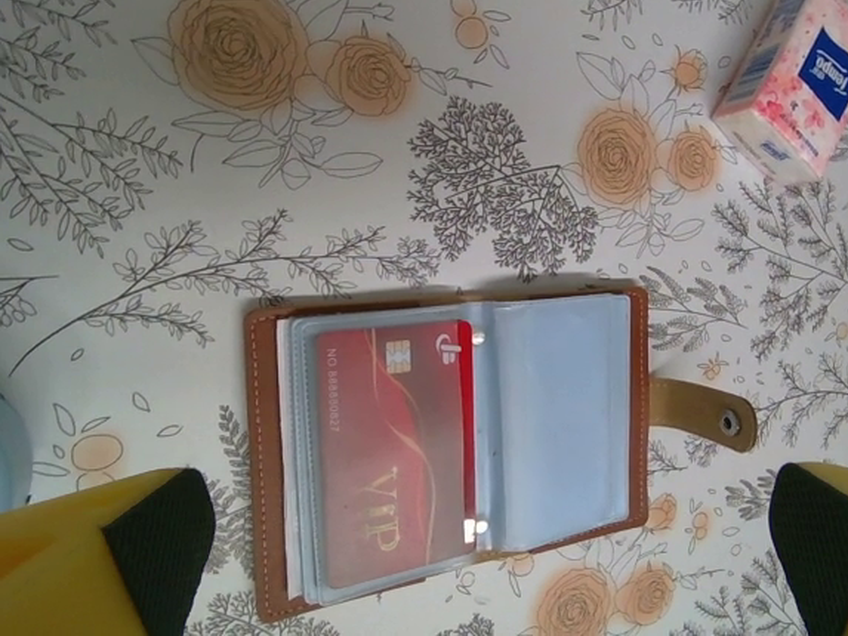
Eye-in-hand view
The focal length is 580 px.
### To shift the view from the red VIP card at 394,451 toward the snap strap at 702,413, should the camera pan right or left? Answer in JSON.
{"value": "right"}

### Suppose the red VIP card at 394,451 and the snap strap at 702,413 swapped positions. From the camera's view, which side of the red VIP card at 394,451 would the snap strap at 702,413 sit on, left or right? Answer in JSON.
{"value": "left"}

